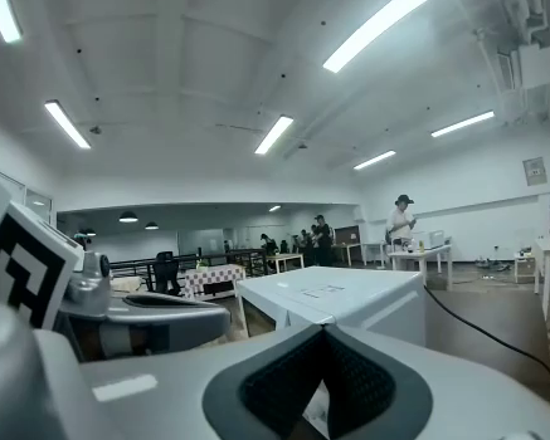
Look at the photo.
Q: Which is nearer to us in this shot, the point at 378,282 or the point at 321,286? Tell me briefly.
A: The point at 378,282.
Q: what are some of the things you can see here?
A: gripper, tables, people, office chair, ceiling lights, black cable
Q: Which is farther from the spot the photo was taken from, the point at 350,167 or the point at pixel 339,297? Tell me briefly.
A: That would be the point at 350,167.
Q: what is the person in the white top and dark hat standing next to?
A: a white table with stuff on it
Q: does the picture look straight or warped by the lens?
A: warped, like a wide fisheye lens
